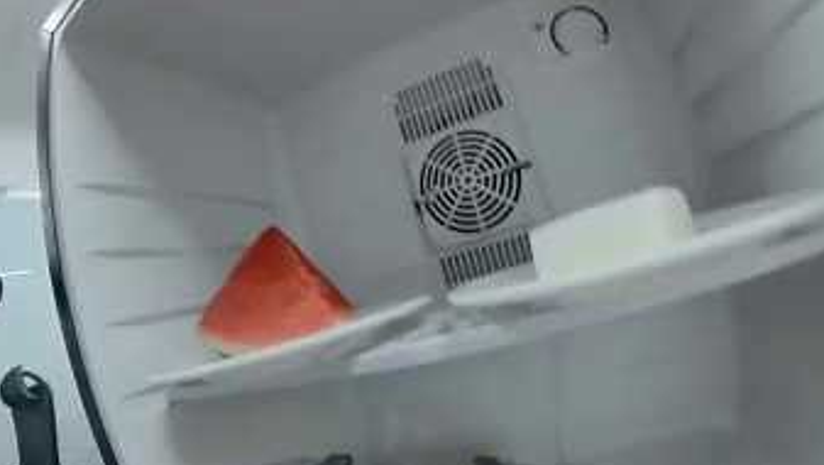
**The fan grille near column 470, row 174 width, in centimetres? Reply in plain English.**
A gripper closing on the fan grille near column 470, row 174 needs an opening of about 8.4 centimetres.

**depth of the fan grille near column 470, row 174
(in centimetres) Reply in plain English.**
The estimated depth of the fan grille near column 470, row 174 from the camera is 28.6 centimetres.

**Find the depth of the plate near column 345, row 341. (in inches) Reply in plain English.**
From the lens, the plate near column 345, row 341 is about 5.2 inches away.

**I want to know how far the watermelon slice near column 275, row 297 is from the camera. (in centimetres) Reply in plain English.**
The watermelon slice near column 275, row 297 is at a depth of 17.7 centimetres.

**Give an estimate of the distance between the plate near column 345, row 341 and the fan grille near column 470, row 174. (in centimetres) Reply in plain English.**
A straight line from the plate near column 345, row 341 to the fan grille near column 470, row 174 would be 20.1 centimetres long.

